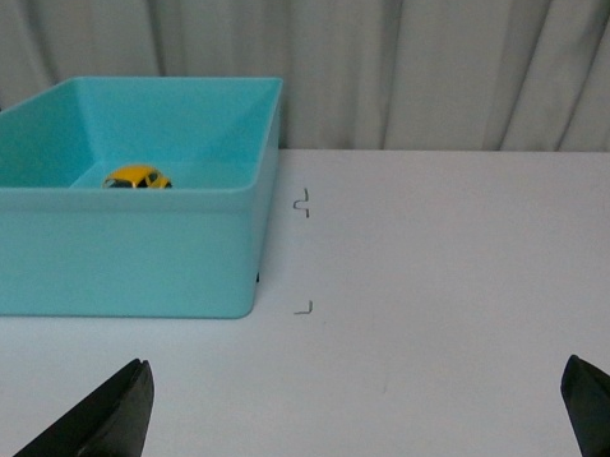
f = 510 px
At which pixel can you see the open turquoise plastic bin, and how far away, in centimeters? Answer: column 88, row 250, 34 centimetres
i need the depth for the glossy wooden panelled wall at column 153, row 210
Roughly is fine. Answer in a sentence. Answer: I'd need a view that shows the glossy wooden panelled wall, and this one doesn't.
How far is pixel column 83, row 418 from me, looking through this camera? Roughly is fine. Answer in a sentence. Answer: Seen from the camera, pixel column 83, row 418 lies at a depth of 8 centimetres.
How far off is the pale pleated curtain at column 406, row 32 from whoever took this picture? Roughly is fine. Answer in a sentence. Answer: Judging by eye, the pale pleated curtain at column 406, row 32 is 57 centimetres from the camera.
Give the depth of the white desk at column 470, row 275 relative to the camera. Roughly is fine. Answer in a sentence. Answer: The depth of the white desk at column 470, row 275 is 44 centimetres.
